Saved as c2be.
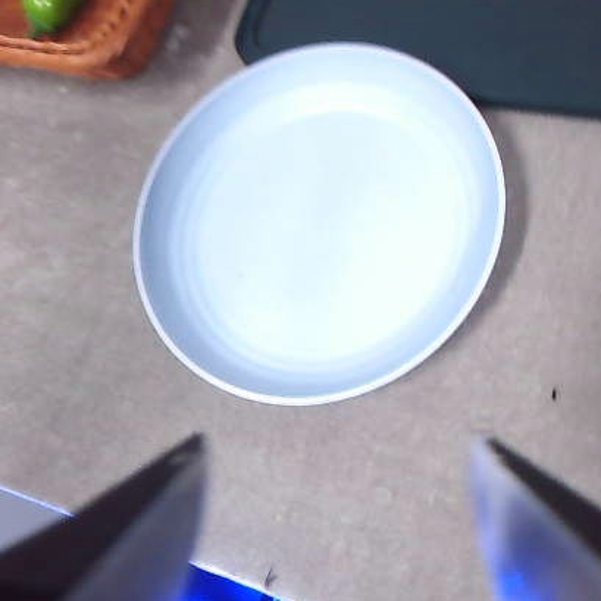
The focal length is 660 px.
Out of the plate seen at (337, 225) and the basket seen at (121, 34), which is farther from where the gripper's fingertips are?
basket
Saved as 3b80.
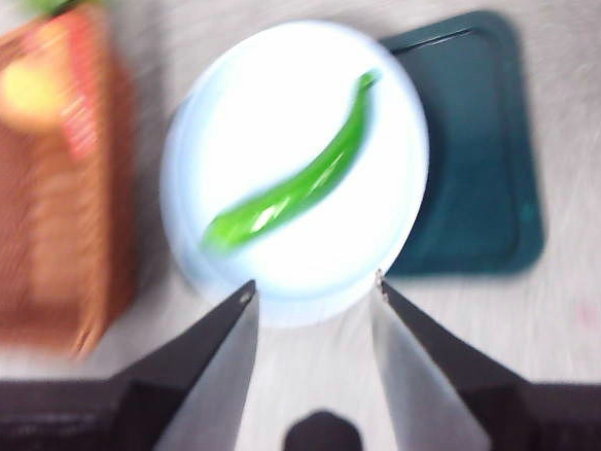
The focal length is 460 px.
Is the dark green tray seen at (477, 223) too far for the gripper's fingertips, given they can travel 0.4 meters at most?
no
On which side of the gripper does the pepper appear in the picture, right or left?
left
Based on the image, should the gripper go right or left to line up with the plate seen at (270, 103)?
left
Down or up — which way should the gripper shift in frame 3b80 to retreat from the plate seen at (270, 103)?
down
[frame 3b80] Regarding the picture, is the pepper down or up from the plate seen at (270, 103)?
down
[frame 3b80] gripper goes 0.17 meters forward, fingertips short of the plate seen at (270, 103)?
yes
